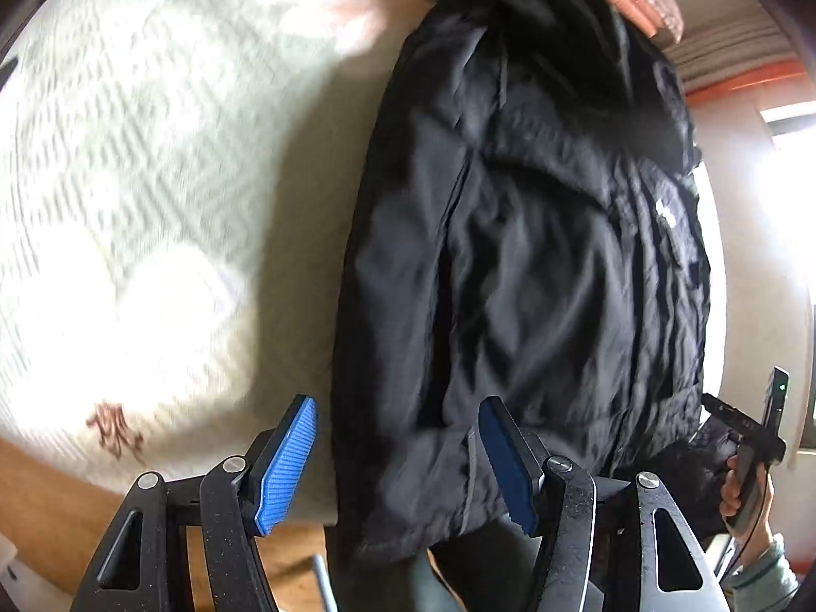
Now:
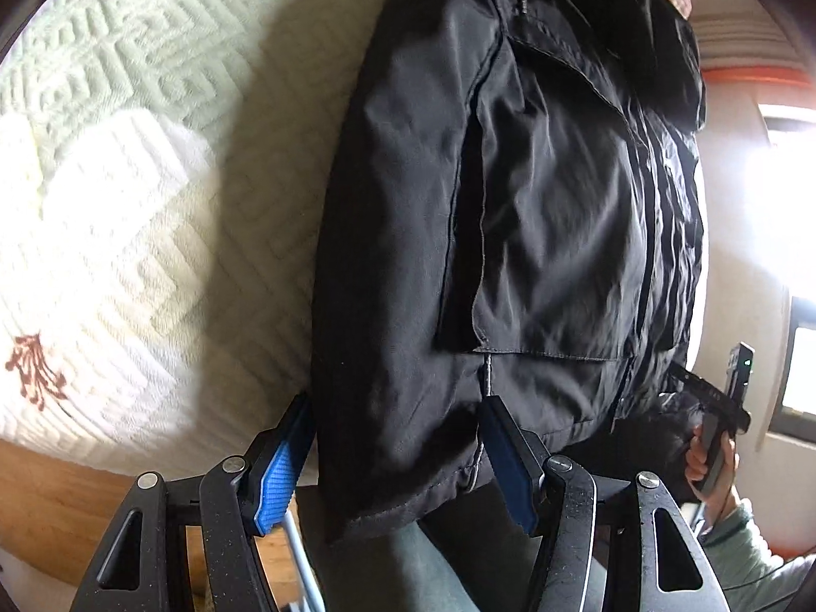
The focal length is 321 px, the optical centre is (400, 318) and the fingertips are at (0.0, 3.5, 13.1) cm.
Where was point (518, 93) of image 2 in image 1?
[489, 205]
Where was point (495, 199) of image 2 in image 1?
[469, 307]
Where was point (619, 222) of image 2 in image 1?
[594, 300]
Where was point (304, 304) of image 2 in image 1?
[325, 396]
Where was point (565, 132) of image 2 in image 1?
[541, 222]
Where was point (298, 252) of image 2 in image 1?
[319, 361]
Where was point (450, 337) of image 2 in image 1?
[432, 420]
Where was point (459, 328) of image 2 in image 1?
[438, 413]
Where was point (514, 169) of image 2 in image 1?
[484, 281]
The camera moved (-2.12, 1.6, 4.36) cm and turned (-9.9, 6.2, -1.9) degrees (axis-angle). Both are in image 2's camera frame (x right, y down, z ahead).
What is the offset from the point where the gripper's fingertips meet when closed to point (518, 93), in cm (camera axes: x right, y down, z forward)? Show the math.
In image 1: (489, 205)
Lens distortion: too large to triangulate
Estimated depth ≈ 11.4 cm
Right of the camera ≈ 5.5 cm
Down from the camera ≈ -10.5 cm
Offset = (right, down, depth) - fingertips = (5.5, -10.5, 11.4) - (0.0, 3.5, 13.1) = (5.5, -14.0, -1.7) cm
Would closing now pinch that exact spot? no
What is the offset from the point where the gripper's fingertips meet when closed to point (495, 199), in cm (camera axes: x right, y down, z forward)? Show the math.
In image 1: (469, 307)
Lens distortion: too large to triangulate
Estimated depth ≈ 12.1 cm
Right of the camera ≈ 3.9 cm
Down from the camera ≈ -4.9 cm
Offset = (right, down, depth) - fingertips = (3.9, -4.9, 12.1) - (0.0, 3.5, 13.1) = (3.9, -8.4, -1.0) cm
Would closing now pinch that exact spot? no
